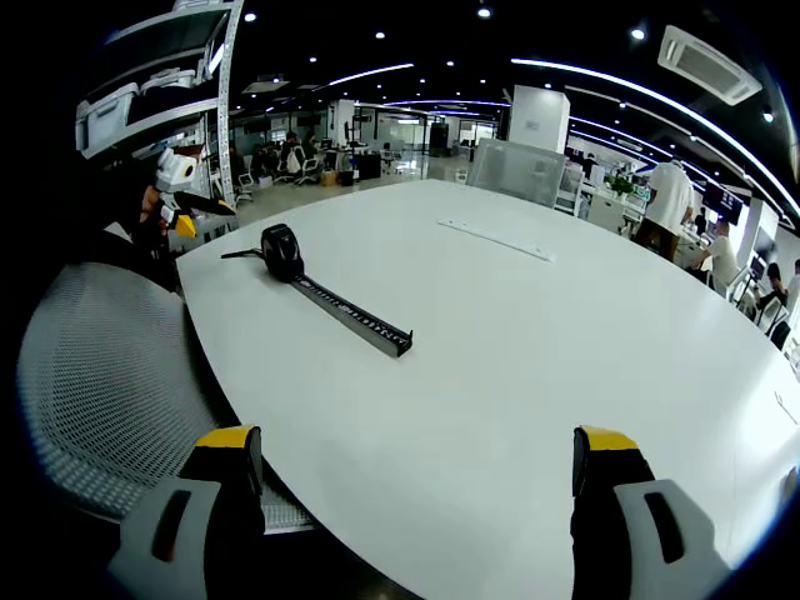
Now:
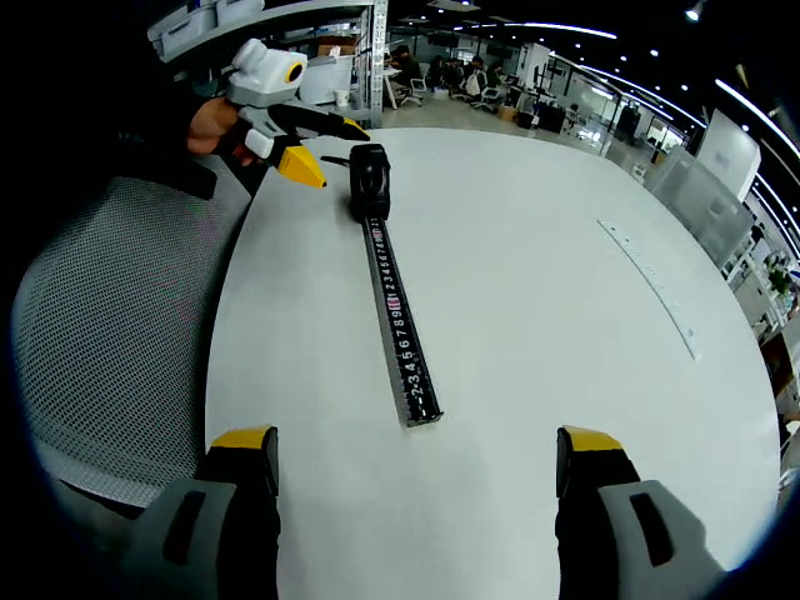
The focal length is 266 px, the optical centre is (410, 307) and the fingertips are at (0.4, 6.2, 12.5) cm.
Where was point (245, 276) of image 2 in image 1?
[218, 334]
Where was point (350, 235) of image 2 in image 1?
[285, 292]
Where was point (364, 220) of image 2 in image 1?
[290, 280]
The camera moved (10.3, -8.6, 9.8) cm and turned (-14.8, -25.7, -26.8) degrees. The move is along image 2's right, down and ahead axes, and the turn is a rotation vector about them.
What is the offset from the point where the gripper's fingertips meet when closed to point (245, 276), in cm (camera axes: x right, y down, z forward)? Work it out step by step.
Match in image 1: (218, 334)
Lens distortion: too large to triangulate
Depth by eye ≈ 25.2 cm
Right of the camera ≈ -18.2 cm
Down from the camera ≈ -3.4 cm
Offset = (right, down, depth) − fingertips = (-18.2, -3.4, 25.2) − (0.4, 6.2, 12.5) = (-18.6, -9.6, 12.7) cm
Between the fingers? no
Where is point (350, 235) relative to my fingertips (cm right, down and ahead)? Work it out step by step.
Match in image 1: (285, 292)
Lens distortion: too large to triangulate
Depth by eye ≈ 29.5 cm
Right of the camera ≈ -6.9 cm
Down from the camera ≈ -8.4 cm
Offset = (right, down, depth) − fingertips = (-6.9, -8.4, 29.5) − (0.4, 6.2, 12.5) = (-7.3, -14.6, 17.0) cm
Between the fingers? no
